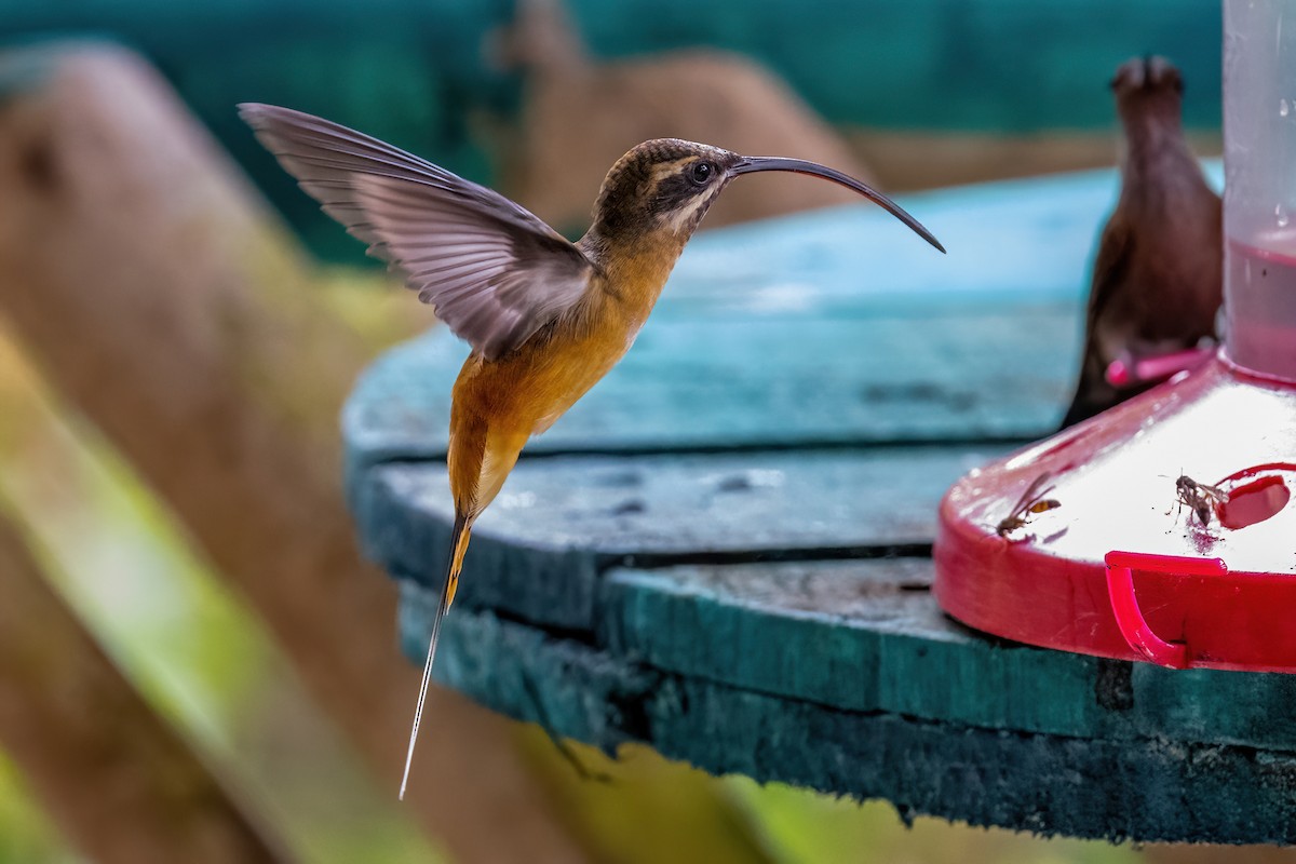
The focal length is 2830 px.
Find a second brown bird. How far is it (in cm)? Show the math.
Position in the image: (1149, 244)
Edges: (1129, 396), (1171, 65)
Size in the image = sqrt((1171 - 1129)**2 + (396 - 65)**2) = 334 px
Real size ~ 6.5 cm
Depth = focal length * real size / size in the image = 2830 * 6.5 / 334 = 55.1 cm
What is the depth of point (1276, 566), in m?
0.43
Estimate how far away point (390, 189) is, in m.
0.44
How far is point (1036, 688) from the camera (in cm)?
45.6
